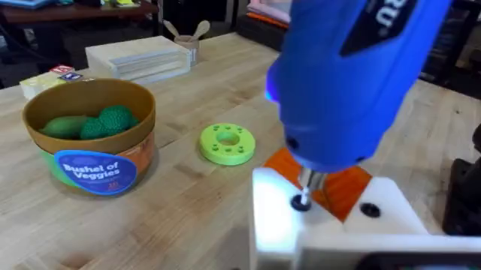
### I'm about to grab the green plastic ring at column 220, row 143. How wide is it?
Width-wise, the green plastic ring at column 220, row 143 comes in at 8.6 cm.

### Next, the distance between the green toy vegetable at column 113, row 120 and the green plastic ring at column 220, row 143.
The green toy vegetable at column 113, row 120 and the green plastic ring at column 220, row 143 are 18.1 cm apart.

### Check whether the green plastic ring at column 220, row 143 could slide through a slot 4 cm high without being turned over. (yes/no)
Yes.

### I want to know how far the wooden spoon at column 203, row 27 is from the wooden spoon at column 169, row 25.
Taking depth into account, the wooden spoon at column 203, row 27 and the wooden spoon at column 169, row 25 are 8.2 cm apart.

